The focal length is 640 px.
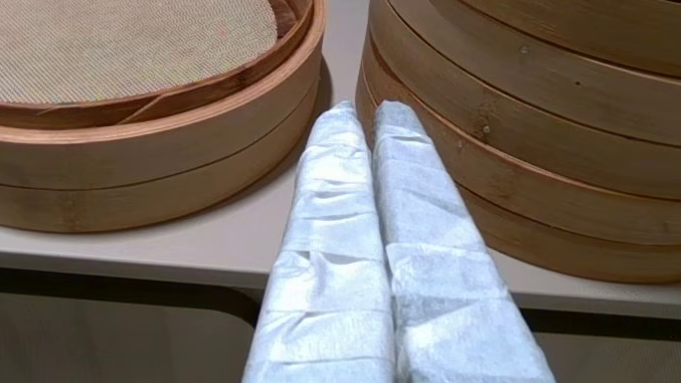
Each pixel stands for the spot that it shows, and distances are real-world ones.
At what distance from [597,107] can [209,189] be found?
18.9cm

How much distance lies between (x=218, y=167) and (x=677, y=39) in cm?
21.2

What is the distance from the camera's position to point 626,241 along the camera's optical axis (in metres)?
0.314

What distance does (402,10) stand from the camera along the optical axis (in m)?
0.316

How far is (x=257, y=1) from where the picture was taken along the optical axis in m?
0.422

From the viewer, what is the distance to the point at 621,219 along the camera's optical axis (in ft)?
0.999

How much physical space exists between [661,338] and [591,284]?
0.053m

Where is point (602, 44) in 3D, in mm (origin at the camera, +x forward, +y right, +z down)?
(248, 101, -57)

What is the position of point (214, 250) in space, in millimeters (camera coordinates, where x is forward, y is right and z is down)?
(318, -63, 29)

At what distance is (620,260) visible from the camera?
32.4cm

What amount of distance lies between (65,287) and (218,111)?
0.126m

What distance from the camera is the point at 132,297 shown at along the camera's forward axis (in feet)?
1.089

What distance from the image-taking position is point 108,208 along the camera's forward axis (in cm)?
31.0

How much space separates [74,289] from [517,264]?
231 mm

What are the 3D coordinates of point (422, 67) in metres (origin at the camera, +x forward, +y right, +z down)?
(0.315, 0.040, -0.062)

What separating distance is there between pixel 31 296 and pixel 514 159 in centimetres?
25.2

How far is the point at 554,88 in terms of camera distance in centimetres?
26.9

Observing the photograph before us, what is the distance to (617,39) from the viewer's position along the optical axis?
244 mm
